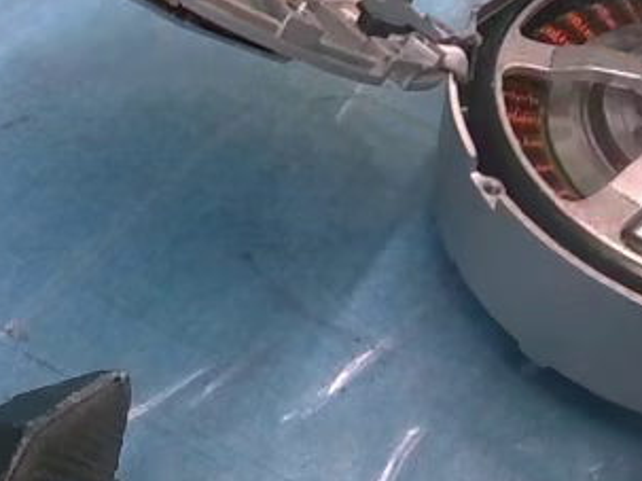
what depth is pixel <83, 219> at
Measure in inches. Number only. 6.3
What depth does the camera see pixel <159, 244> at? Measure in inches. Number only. 6.2
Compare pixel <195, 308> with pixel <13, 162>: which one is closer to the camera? pixel <195, 308>
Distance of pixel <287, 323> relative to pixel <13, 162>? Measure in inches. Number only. 2.7
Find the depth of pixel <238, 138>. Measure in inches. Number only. 6.9
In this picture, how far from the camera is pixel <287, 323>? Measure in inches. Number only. 5.8
